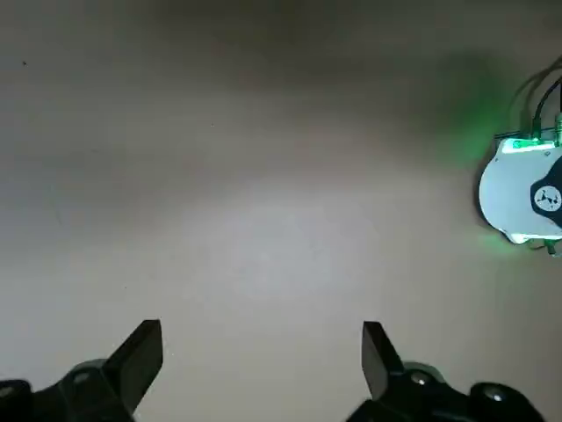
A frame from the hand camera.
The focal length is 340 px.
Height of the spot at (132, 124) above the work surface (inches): 0.0
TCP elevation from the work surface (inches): 13.2
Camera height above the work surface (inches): 19.1
